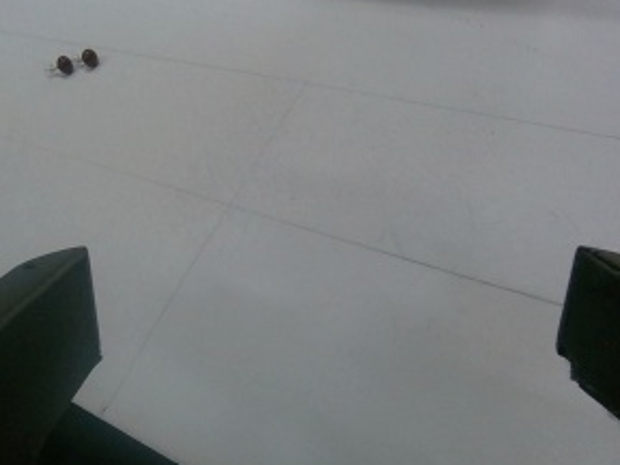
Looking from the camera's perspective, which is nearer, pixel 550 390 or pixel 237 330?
pixel 550 390

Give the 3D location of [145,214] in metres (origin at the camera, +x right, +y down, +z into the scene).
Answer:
(-0.084, -0.009, 0.235)

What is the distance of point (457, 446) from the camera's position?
162 millimetres

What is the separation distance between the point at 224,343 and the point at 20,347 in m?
0.132

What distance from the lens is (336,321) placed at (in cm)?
19.1

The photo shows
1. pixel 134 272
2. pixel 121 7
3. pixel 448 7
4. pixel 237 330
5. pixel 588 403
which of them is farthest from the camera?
pixel 121 7

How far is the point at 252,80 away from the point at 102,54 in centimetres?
12.0

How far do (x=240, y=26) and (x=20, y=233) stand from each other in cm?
19.0

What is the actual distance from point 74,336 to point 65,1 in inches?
15.17

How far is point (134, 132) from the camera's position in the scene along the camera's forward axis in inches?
10.60

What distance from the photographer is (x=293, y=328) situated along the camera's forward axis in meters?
0.192

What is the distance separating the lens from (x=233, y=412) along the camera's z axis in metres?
0.177

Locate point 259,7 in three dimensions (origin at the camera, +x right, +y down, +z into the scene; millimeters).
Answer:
(-35, -155, 321)

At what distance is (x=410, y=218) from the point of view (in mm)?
214

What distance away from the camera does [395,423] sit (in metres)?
0.168

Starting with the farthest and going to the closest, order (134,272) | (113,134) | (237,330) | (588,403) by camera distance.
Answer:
1. (113,134)
2. (134,272)
3. (237,330)
4. (588,403)

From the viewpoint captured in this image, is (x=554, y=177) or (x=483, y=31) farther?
(x=483, y=31)

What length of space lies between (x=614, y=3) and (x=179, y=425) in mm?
320

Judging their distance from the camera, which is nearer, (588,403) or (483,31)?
(588,403)

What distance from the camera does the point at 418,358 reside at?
0.589 ft

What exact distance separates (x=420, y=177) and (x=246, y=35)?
0.162 m

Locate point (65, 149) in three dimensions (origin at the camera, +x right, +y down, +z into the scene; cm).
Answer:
(-14.5, -4.9, 26.9)

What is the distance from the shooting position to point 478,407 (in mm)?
168
